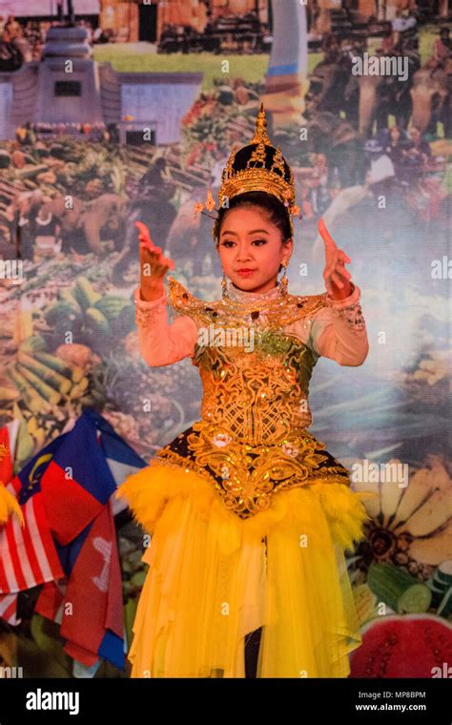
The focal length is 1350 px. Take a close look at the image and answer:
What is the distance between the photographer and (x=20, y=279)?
584 centimetres

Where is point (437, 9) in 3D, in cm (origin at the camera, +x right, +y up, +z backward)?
(91, 153, -582)

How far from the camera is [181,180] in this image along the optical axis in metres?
5.88

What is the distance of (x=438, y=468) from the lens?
18.7ft

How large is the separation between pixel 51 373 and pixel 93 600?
3.25 feet

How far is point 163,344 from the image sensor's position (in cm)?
439

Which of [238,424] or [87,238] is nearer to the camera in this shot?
[238,424]

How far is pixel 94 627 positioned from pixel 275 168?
6.98ft

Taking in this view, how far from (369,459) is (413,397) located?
1.07 ft

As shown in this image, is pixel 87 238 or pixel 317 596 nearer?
pixel 317 596

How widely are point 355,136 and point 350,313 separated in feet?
5.93

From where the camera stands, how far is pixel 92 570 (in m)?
5.61

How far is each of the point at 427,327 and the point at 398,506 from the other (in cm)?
77

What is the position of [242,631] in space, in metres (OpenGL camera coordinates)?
(0.05, -0.81, -4.04)

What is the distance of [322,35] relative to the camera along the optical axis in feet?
19.2

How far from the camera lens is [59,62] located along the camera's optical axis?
590 centimetres

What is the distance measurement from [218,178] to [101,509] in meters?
1.52

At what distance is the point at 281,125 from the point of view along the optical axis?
5852 mm

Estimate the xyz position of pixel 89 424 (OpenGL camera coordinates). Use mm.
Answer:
(-587, -264, -5773)

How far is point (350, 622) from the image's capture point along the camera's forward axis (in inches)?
167

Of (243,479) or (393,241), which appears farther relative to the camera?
(393,241)
